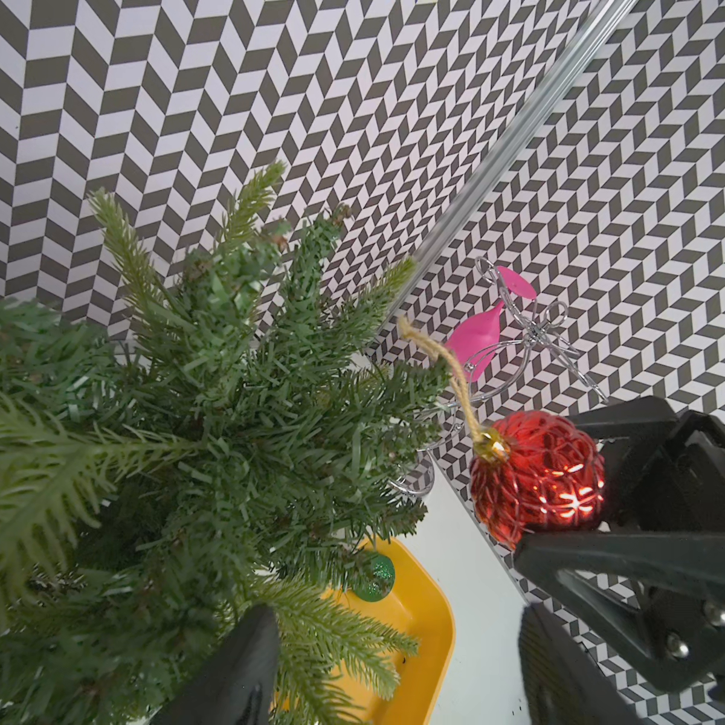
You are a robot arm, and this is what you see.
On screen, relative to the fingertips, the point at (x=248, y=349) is higher.
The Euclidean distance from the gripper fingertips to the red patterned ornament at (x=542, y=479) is 0.086 meters.
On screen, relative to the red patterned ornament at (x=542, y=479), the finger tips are lower.
